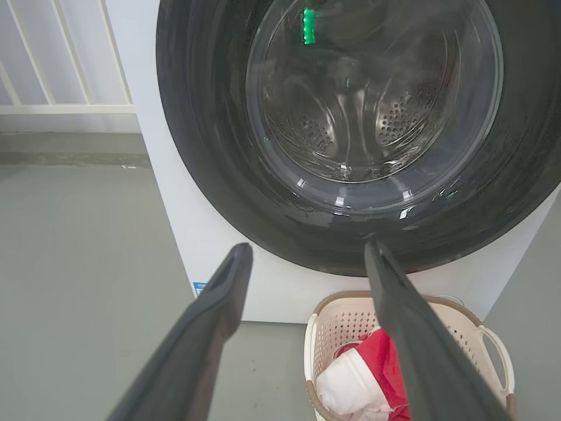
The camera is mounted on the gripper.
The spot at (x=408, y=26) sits 28.9 centimetres from the camera.
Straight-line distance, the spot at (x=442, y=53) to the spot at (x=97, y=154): 122.2 centimetres.
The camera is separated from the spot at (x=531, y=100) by 26.5 centimetres.
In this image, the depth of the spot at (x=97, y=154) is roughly 114.2 centimetres.
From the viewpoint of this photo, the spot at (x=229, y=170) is 36.6 centimetres away.
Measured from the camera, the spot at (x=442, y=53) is 29.4 centimetres away.
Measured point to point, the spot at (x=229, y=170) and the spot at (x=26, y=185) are 117.6 centimetres apart.
